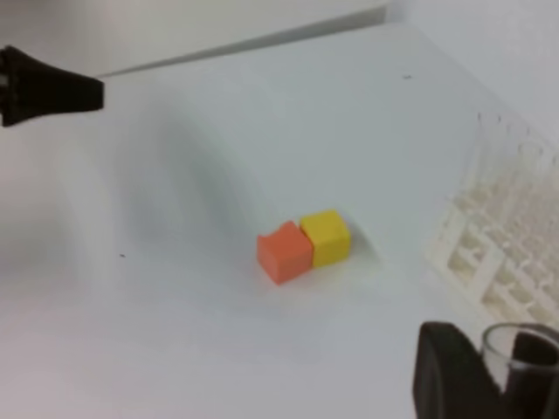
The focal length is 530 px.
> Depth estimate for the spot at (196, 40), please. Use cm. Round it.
73
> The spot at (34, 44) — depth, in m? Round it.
0.69
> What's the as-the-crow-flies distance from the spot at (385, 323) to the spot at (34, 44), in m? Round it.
0.57
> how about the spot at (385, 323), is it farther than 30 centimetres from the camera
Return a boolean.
True
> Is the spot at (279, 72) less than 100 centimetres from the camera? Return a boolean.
True
